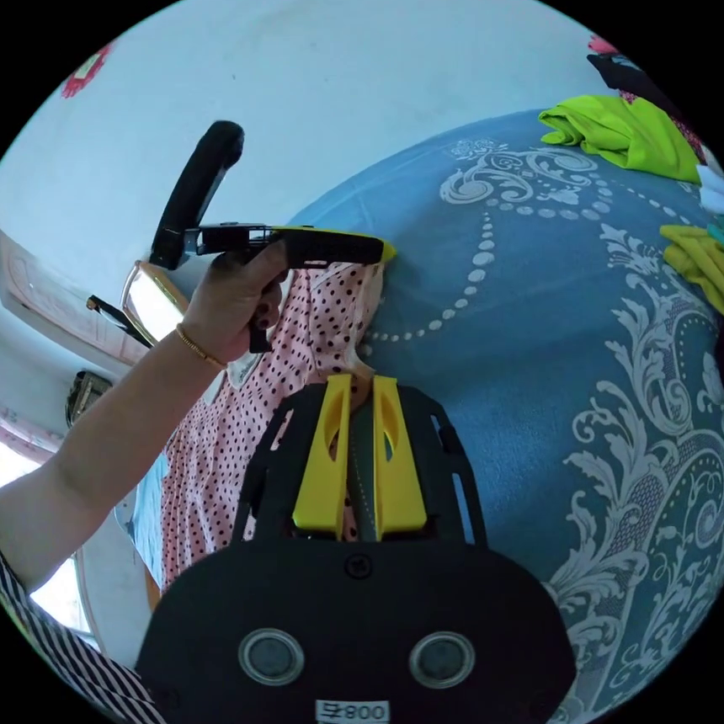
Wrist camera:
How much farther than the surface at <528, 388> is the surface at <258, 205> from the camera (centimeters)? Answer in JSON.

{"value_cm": 41.5}

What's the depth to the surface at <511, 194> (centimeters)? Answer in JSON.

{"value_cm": 19.2}

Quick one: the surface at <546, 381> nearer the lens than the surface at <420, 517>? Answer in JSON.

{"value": false}

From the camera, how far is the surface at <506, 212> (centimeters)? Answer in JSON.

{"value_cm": 18.4}

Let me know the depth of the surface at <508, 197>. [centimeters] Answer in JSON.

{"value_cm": 19.2}

